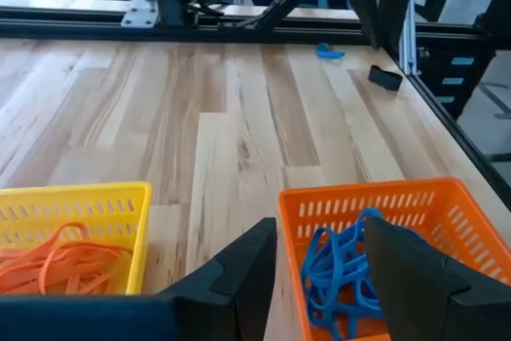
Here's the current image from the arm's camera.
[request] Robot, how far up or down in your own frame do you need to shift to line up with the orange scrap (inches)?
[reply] Nudge it 3.0 in down.
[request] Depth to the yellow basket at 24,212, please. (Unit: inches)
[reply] It's roughly 8.7 in from the lens.
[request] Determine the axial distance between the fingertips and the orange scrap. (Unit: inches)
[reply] About 3.4 in along the axis.
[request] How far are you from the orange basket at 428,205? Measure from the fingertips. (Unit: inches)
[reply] That's about 7.5 in.
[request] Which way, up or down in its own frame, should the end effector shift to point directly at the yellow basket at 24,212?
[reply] In the gripper's frame, pointing straight at the yellow basket at 24,212 requires the gripper to move down.
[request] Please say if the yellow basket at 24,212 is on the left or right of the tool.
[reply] The yellow basket at 24,212? left.
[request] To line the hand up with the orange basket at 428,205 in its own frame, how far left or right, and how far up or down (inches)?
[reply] Move the gripper 4.0 in right and 2.3 in down.
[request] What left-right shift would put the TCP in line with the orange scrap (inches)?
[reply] Best guess: 6.5 in left.
